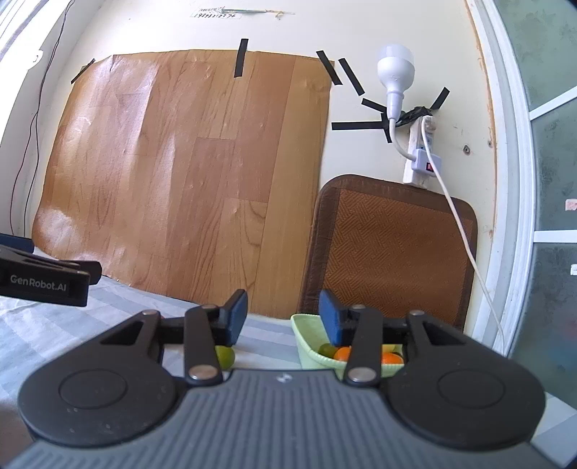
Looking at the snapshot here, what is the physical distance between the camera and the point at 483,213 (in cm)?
50.5

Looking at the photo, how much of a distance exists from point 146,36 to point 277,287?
2.501 ft

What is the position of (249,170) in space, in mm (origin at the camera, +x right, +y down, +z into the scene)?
(-63, -120, 523)

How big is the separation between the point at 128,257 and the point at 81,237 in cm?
16.3

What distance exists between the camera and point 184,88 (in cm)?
53.3

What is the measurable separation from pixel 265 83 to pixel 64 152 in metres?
0.583

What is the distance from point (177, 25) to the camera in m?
0.542

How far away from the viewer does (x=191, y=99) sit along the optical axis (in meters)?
0.533

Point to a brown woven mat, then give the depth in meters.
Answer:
(393, 253), 0.491 meters

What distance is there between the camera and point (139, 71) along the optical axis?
1.745ft

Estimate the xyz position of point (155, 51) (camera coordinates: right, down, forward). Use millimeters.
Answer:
(-334, -477, 539)

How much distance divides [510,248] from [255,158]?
613 mm

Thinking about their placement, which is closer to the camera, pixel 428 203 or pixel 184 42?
pixel 428 203

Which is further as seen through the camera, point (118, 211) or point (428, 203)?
point (118, 211)

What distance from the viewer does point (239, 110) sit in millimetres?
528

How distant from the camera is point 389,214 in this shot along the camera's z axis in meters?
0.483

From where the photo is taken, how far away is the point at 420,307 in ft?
1.596
